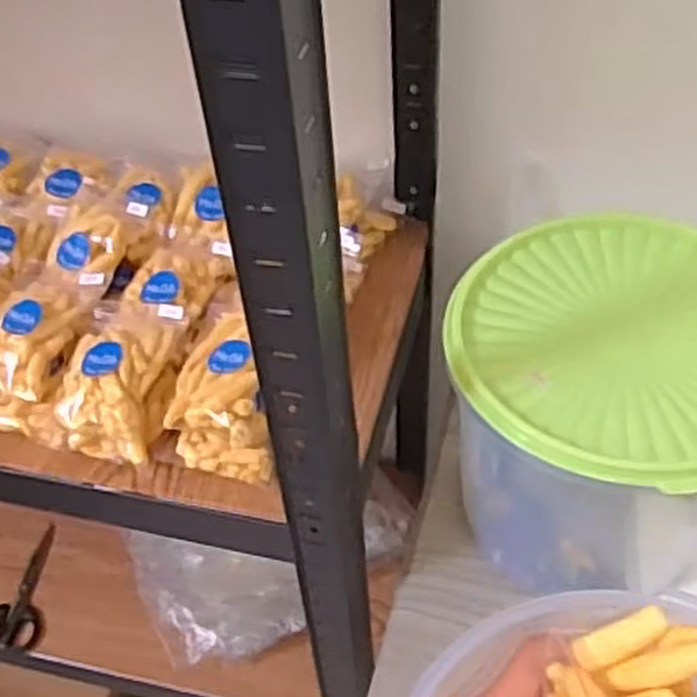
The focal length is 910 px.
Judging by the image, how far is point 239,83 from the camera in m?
0.34

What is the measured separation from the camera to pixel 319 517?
1.805 ft

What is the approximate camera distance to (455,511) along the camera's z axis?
666mm

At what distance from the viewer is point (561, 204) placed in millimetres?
731

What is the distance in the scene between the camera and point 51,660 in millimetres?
914

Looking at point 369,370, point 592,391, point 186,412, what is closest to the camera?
point 592,391

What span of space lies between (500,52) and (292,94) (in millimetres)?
378

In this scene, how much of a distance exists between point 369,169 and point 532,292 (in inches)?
8.10

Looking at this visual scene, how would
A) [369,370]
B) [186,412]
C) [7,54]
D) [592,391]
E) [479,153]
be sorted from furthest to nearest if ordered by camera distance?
1. [7,54]
2. [479,153]
3. [369,370]
4. [186,412]
5. [592,391]

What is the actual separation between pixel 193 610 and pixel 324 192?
1.989ft

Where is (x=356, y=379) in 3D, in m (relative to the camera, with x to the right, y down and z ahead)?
(0.006, 0.023, 0.644)

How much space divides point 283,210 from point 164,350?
25.6 centimetres

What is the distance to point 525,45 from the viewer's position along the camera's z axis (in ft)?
2.19

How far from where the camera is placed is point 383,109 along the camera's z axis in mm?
705

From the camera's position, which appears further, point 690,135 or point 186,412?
point 690,135

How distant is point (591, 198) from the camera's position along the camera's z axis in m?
0.72

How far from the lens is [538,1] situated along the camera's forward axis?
2.119 ft

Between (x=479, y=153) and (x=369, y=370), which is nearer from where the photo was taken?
(x=369, y=370)

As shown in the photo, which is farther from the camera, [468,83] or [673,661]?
[468,83]

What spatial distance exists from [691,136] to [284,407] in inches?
15.50

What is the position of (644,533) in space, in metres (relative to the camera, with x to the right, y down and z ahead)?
(0.209, 0.131, 0.639)

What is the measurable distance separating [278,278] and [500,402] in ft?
0.56

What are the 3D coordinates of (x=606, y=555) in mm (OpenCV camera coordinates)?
(184, 148, 640)
